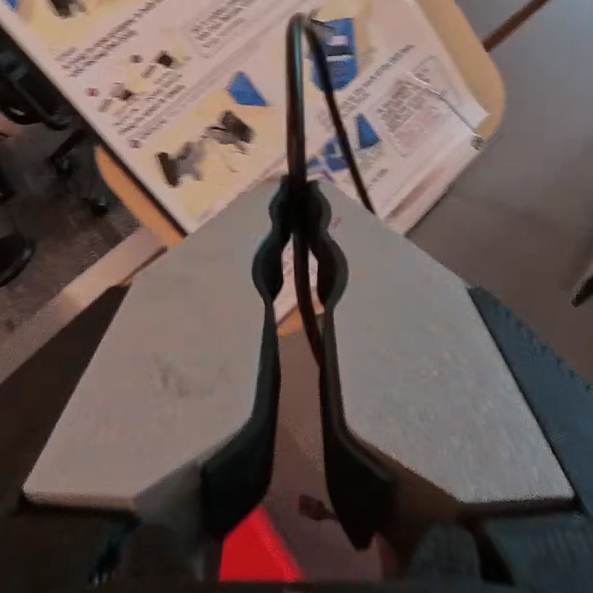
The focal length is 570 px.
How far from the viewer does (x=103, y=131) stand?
41.0 centimetres

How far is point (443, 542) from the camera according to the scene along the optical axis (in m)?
0.06

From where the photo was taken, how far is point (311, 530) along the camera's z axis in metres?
0.48

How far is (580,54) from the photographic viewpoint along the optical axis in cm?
63.7

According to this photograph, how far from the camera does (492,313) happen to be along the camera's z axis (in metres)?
0.09

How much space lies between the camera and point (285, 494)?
0.50m
